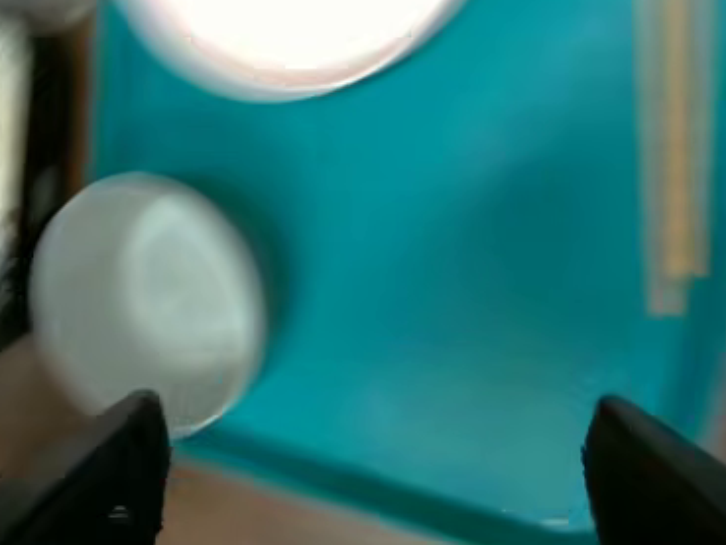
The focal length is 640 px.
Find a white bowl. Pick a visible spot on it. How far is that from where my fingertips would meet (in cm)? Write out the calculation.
Where the fingertips would meet: at (373, 434), depth ≈ 9.5 cm
White bowl: at (146, 288), depth ≈ 34.1 cm
Ahead = object depth − fingertip depth = 34.1 − 9.5 = 24.6 cm
Right of the fingertips ≈ -12.2 cm
Down from the fingertips ≈ 1.2 cm
Straight-line distance = √(ahead² + right² + down²) = √(24.6² + (-12.2)² + 1.2²) = 27.5 cm
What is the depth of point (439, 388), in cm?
30.0
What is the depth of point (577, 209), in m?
0.270
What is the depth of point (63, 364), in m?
0.313
